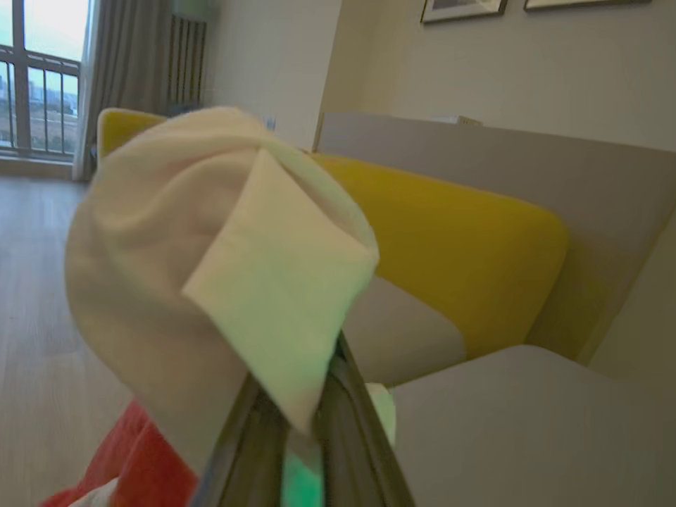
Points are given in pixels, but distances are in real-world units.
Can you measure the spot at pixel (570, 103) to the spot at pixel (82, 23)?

Estimated: 3.75 m.

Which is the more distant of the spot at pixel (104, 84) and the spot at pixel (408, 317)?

The farther one is the spot at pixel (104, 84).

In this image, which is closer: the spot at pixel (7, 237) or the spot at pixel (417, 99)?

The spot at pixel (7, 237), it seems.

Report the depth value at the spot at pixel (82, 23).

Close to 2.84 m.

